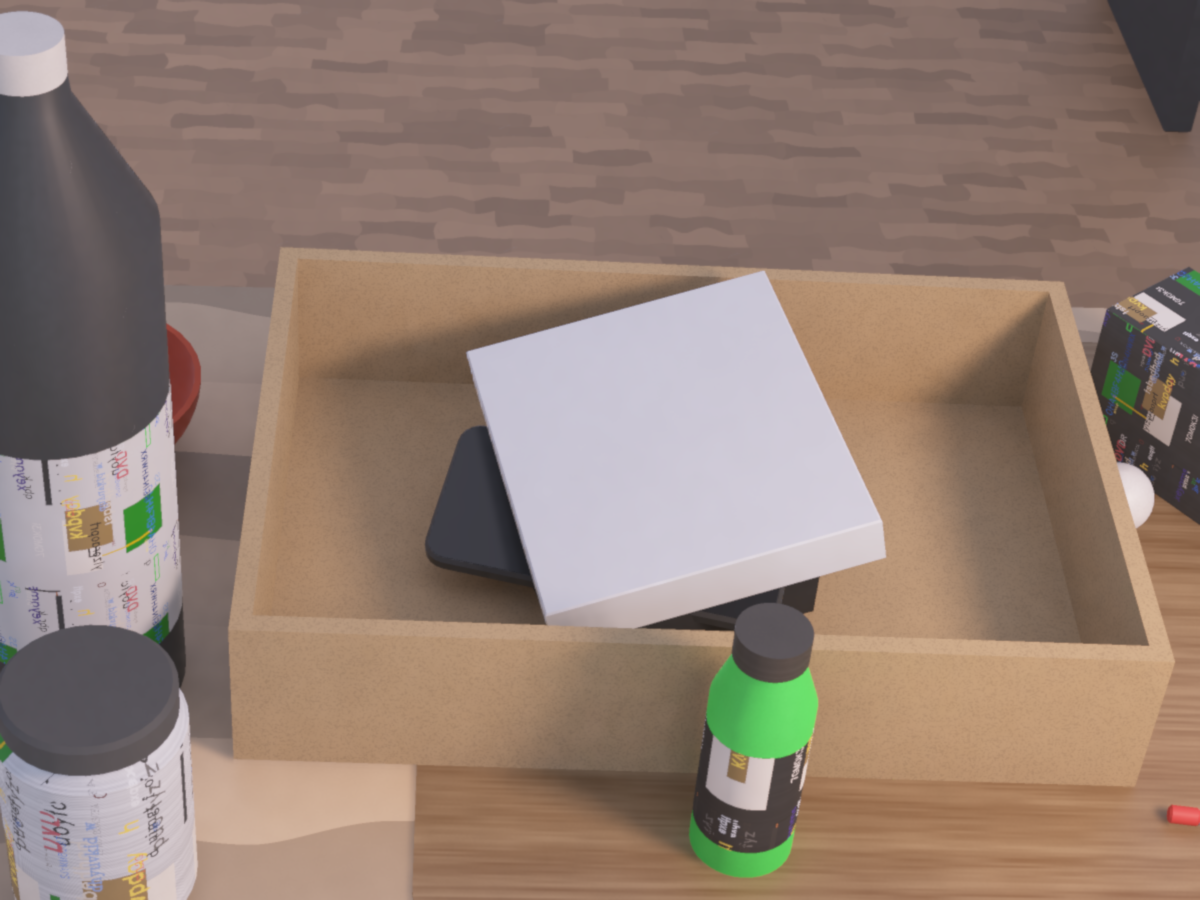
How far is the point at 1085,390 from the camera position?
109.0 centimetres

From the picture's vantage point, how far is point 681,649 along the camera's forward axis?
0.945 m

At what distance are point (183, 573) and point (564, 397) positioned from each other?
0.619 ft

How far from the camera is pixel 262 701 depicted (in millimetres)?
959

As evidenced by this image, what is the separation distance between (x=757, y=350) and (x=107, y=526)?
31.2 centimetres

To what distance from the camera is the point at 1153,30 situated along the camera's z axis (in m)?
2.921

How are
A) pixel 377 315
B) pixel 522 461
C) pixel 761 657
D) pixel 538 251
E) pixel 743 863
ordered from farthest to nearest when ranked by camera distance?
pixel 538 251 > pixel 377 315 > pixel 522 461 > pixel 743 863 > pixel 761 657

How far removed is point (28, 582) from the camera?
923 millimetres

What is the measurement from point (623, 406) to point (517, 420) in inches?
1.89

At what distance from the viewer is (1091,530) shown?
1.056 meters

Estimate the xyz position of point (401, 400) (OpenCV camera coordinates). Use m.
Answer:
(-0.098, -0.024, 1.163)

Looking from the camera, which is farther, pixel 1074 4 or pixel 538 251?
pixel 1074 4

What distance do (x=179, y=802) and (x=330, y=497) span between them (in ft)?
0.824

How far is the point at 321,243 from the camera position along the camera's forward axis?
257.9 cm

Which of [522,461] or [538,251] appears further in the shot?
[538,251]

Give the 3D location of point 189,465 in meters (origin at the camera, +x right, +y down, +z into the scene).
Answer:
(-0.194, 0.007, 1.121)

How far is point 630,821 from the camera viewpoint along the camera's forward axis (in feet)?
3.182

